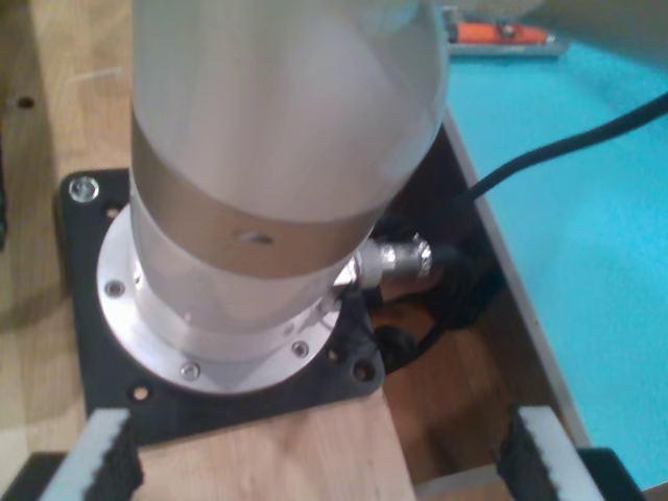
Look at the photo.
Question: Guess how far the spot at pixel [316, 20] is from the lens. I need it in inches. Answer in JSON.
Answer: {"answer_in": 4.2}

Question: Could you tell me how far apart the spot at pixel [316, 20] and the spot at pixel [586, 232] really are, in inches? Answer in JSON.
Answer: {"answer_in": 21.2}

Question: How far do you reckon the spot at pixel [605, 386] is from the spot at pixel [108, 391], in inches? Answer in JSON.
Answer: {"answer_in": 15.8}

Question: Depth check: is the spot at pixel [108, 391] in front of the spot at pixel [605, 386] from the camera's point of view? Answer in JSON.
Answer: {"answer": true}

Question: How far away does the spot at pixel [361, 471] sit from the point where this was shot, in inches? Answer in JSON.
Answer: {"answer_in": 12.4}

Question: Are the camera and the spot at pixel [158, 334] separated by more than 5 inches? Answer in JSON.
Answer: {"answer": true}

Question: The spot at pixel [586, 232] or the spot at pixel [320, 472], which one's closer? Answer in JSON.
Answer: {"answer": "spot at pixel [320, 472]"}

